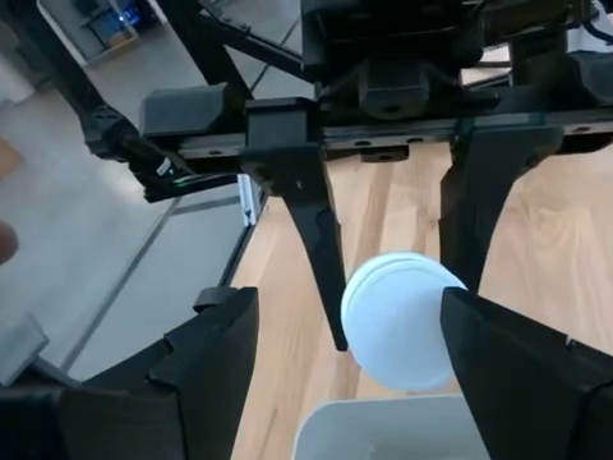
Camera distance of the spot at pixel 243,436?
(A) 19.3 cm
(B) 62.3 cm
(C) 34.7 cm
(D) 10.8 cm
(C) 34.7 cm
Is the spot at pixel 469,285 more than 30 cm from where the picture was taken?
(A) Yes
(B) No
(B) No
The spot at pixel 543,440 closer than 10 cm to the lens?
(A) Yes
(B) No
(A) Yes
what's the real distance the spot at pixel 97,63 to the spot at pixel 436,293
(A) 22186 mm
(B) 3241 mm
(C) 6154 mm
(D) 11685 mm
(C) 6154 mm
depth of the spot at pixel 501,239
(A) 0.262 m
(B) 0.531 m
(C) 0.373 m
(C) 0.373 m
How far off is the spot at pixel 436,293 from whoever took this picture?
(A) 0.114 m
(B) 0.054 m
(A) 0.114 m
